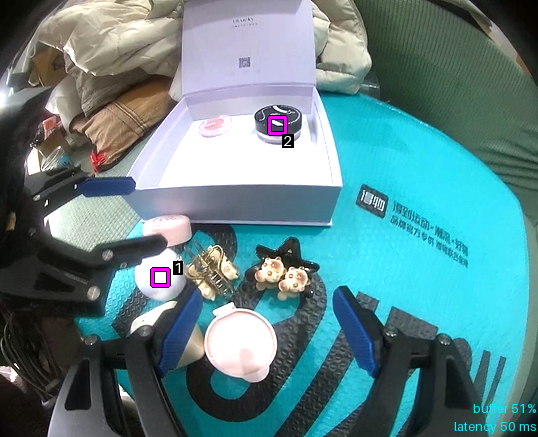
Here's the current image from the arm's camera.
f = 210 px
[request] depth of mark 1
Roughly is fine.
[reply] Depth: 16 centimeters.
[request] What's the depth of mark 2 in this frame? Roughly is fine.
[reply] About 24 centimeters.
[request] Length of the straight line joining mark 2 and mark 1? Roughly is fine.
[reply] Just about 22 centimeters.
